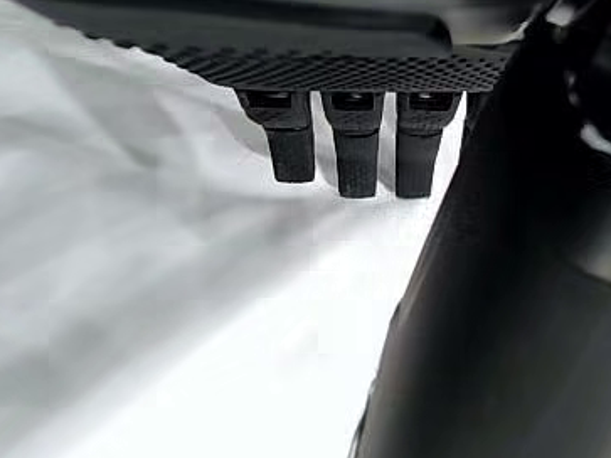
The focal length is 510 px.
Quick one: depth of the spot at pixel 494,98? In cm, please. 5.6
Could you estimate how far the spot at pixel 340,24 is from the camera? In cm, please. 6.0
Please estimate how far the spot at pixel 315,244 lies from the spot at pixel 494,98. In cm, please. 18.1
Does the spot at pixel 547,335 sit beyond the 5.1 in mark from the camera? no
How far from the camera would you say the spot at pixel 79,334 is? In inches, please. 7.9
